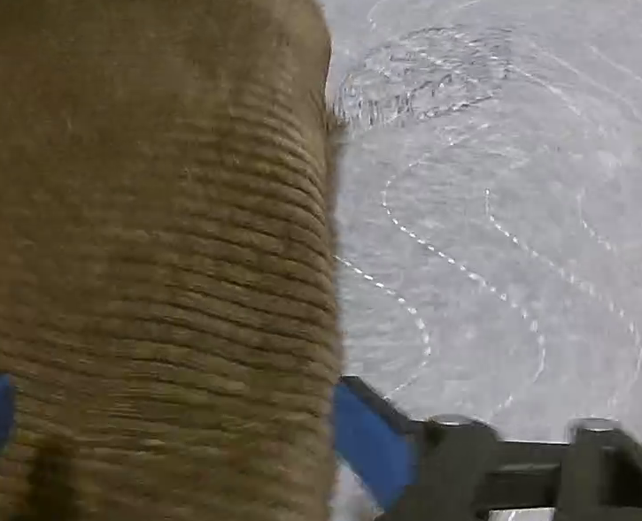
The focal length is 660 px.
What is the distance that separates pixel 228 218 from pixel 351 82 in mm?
178

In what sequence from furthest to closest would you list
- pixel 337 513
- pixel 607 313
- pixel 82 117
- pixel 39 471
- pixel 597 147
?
1. pixel 597 147
2. pixel 607 313
3. pixel 82 117
4. pixel 337 513
5. pixel 39 471

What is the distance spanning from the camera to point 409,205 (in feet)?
1.047

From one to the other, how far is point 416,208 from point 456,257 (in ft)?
0.106

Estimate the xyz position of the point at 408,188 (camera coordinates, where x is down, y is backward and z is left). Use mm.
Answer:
(-35, -326, -44)

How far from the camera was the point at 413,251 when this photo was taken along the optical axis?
0.996ft

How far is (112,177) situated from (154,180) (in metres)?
0.016

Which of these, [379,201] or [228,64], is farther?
[379,201]

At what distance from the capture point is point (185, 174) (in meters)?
0.228

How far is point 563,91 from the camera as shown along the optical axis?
38.6cm

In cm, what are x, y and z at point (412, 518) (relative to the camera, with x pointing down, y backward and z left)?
(3.0, -7.5, -1.2)

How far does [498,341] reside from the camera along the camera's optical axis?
11.05 inches

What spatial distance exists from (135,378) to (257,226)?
0.065 meters

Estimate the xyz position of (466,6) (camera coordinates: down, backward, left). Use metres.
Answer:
(-0.171, -0.430, -0.106)

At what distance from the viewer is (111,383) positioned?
0.195 m

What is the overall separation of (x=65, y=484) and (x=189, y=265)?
82 mm

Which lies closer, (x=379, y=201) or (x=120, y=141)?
(x=120, y=141)

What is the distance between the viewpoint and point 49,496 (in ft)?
0.534

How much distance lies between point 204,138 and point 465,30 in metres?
0.249

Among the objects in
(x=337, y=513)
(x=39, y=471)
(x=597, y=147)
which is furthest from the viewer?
(x=597, y=147)

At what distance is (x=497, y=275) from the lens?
0.988 ft

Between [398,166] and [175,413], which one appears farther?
[398,166]

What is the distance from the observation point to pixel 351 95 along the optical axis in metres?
0.363
